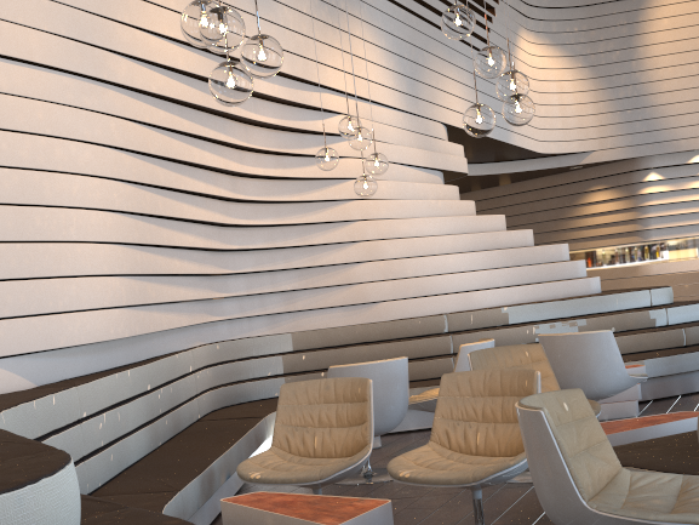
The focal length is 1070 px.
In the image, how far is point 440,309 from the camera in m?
9.65

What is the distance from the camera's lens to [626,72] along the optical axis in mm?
16503

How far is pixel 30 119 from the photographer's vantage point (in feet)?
17.2

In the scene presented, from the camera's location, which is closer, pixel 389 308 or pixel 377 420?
pixel 377 420

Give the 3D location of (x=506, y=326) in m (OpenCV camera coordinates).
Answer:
(1.40, 0.58, 9.71)

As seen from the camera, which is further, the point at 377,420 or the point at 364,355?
the point at 364,355

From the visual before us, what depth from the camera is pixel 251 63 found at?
4098 millimetres

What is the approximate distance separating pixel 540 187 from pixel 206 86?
11.8m

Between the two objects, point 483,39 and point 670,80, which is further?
point 670,80

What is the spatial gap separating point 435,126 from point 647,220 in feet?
22.2

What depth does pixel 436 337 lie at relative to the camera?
9345 millimetres

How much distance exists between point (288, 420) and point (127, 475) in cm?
90

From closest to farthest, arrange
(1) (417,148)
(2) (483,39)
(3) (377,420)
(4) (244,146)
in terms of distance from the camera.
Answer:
(3) (377,420) < (4) (244,146) < (1) (417,148) < (2) (483,39)

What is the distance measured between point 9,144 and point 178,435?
2619 mm

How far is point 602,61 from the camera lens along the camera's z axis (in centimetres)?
1657

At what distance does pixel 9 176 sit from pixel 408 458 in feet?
7.66

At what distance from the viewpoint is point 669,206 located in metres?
17.0

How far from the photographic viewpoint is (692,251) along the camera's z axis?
1759 cm

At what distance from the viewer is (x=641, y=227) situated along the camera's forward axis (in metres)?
17.1

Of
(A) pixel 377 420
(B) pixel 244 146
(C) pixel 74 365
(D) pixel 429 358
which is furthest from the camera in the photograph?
(D) pixel 429 358

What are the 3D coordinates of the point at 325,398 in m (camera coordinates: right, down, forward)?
(-0.13, 0.72, 5.64)

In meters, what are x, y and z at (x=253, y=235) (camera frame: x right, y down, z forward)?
(-0.77, -0.21, 8.55)

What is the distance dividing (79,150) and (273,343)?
3.70 metres
